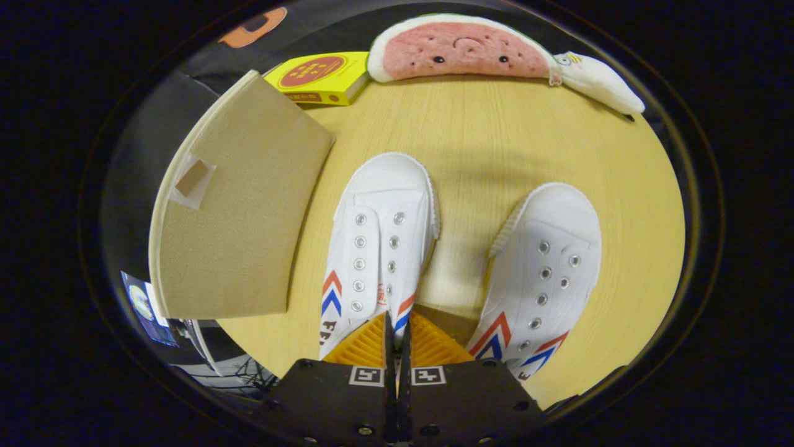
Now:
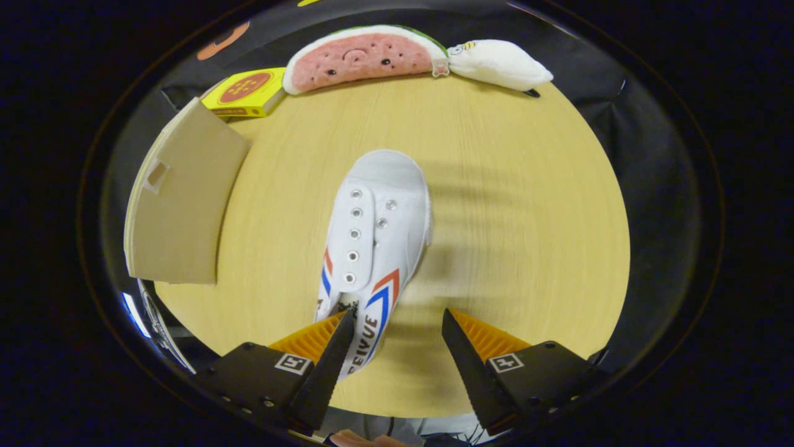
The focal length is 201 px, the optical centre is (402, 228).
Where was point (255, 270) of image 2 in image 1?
hidden
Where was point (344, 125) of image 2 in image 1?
[476, 130]
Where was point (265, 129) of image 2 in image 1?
[350, 121]
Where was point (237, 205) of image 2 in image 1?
[324, 218]
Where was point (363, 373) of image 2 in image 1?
hidden
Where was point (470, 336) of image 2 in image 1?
on the gripper
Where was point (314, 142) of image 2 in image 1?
[441, 146]
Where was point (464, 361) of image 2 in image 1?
on the gripper
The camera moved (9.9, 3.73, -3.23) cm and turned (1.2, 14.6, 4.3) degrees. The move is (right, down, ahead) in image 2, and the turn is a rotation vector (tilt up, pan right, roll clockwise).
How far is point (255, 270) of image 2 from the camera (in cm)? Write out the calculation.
Match in image 1: hidden, so can't triangulate
Estimated depth ~ 17.9 cm
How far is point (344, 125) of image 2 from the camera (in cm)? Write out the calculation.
Match in image 1: (476, 130)
Lens distortion: too large to triangulate
Estimated depth ~ 22.4 cm
